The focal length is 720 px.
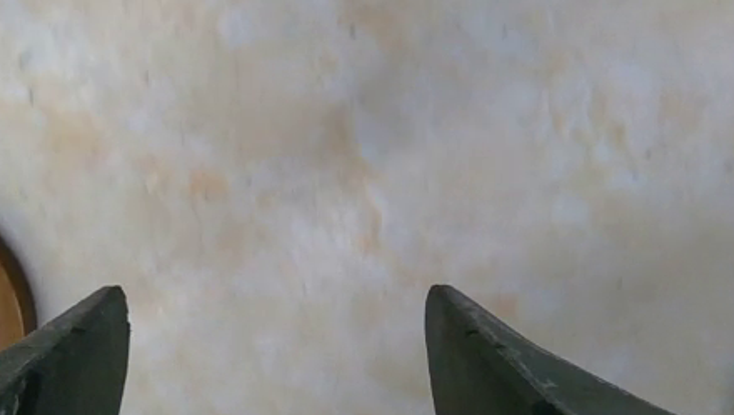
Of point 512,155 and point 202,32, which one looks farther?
point 512,155

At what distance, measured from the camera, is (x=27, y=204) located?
24.0 cm

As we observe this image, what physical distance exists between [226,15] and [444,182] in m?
0.09

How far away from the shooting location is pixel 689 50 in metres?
0.25

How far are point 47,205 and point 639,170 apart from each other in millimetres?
205

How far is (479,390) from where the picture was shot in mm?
110

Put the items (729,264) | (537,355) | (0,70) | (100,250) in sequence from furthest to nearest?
1. (729,264)
2. (100,250)
3. (0,70)
4. (537,355)

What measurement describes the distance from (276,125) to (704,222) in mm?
154

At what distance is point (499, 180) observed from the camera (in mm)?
254

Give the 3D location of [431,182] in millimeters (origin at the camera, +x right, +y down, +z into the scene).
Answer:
(21, -9, 252)

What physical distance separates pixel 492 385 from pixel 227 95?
160 millimetres

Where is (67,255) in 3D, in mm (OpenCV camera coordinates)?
(-107, 17, 247)

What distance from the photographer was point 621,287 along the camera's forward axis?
0.885ft

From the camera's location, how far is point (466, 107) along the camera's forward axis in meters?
0.24

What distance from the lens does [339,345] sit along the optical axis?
26.7cm

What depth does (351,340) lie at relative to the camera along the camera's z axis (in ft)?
0.88

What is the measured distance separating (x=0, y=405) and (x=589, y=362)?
23.6cm

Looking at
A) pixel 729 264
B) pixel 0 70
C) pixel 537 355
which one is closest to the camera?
pixel 537 355

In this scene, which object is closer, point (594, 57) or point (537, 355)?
point (537, 355)

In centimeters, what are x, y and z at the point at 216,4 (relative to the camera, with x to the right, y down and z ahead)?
(-4.9, -6.5, 22.7)

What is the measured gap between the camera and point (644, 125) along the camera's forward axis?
25.2 cm

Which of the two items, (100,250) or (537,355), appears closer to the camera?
(537,355)

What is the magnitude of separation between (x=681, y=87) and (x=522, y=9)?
0.198ft
